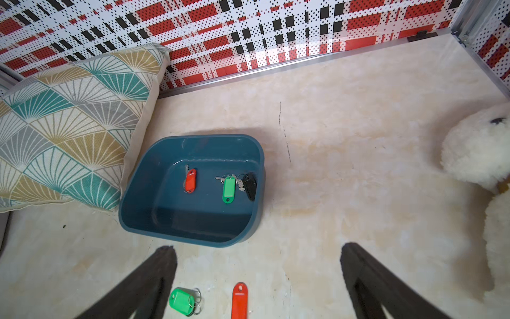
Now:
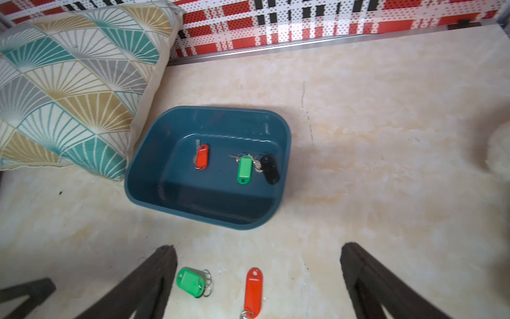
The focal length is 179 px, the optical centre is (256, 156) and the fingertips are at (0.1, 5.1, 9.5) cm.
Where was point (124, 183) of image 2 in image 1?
[118, 213]
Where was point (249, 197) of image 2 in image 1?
[232, 215]
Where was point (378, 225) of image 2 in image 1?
[351, 231]
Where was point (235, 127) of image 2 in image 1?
[218, 151]
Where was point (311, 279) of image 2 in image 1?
[292, 288]
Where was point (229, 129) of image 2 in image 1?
[214, 153]
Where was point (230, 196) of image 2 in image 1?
[216, 216]
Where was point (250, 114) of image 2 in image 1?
[229, 138]
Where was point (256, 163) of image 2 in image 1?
[238, 183]
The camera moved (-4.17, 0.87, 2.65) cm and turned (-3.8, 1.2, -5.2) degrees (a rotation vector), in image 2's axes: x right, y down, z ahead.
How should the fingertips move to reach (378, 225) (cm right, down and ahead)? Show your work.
Same point in image 1: (351, 231)
Lens distortion: small
Corrected for the turn = (351, 231) rotated by (3.8, -1.2, 5.2) degrees = (337, 224)
Shift in x = 337 − 378 = -41 px
Pixels from centre = 337 − 256 = 81 px
Depth = (focal length × move right − pixels from centre × move ahead) / shift = (179 × (-4.17) − 81 × 2.65) / (-41) = (-746.43 − 214.65) / (-41) = -961.08 / (-41) = 23.4 cm
Right of the camera ≈ 16.0 cm
Down from the camera ≈ 8.4 cm
From the fingertips = (right, down, depth) − fingertips = (16.0, 8.4, 23.4) − (0.1, 5.1, 9.5) = (15.9, 3.3, 13.9) cm
Between the fingers? no
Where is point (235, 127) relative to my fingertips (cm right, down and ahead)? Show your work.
Same point in image 1: (218, 151)
Lens distortion: small
Corrected for the turn = (218, 151) rotated by (3.8, -1.2, 5.2) degrees = (215, 135)
Shift in x = 215 − 235 = -20 px
Pixels from centre = 215 − 256 = -41 px
Depth = (focal length × move right − pixels from centre × move ahead) / shift = (179 × (-4.17) − (-41) × 2.65) / (-20) = (-746.43 − (-108.65)) / (-20) = -637.78 / (-20) = 31.9 cm
Right of the camera ≈ -3.7 cm
Down from the camera ≈ -4.9 cm
From the fingertips = (right, down, depth) − fingertips = (-3.7, -4.9, 31.9) − (0.1, 5.1, 9.5) = (-3.8, -10.0, 22.4) cm
Between the fingers? no
